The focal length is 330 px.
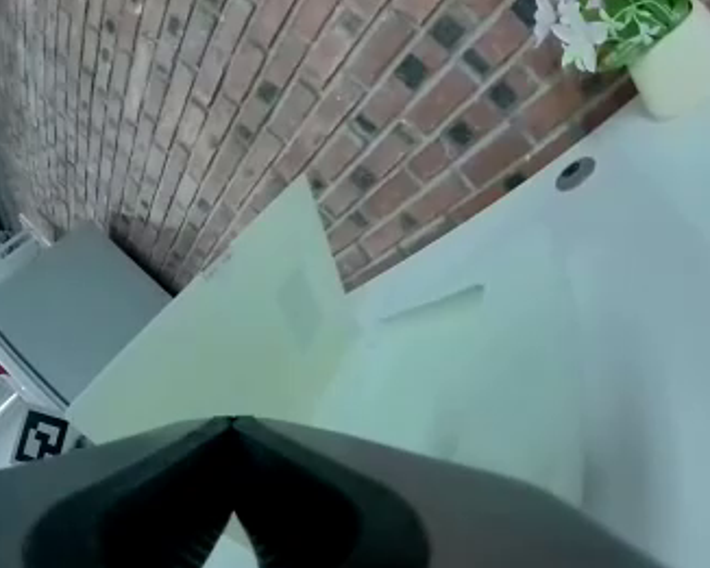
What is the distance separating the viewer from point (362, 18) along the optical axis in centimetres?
41.2

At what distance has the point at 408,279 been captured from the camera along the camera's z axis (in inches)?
23.99

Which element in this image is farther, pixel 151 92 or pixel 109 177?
pixel 109 177

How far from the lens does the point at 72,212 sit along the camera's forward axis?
100.8cm

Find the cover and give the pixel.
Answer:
(234, 312)

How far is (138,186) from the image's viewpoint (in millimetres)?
782

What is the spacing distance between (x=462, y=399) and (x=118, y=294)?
1009 millimetres

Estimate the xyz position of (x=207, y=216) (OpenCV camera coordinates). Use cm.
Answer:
(-37.3, -17.6, 78.2)

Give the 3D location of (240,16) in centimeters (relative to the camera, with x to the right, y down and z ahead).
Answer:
(-15.8, -45.4, 43.2)

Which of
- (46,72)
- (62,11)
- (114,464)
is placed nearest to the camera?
(114,464)

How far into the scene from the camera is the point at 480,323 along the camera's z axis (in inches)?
15.02

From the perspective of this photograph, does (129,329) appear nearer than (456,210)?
No

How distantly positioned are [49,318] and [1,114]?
1013 millimetres

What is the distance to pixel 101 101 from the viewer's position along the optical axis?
60.3 cm

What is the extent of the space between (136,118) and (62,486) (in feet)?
2.839

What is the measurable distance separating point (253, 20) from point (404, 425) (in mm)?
623

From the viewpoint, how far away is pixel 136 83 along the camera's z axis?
0.555m

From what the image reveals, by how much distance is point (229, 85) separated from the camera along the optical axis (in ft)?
1.724
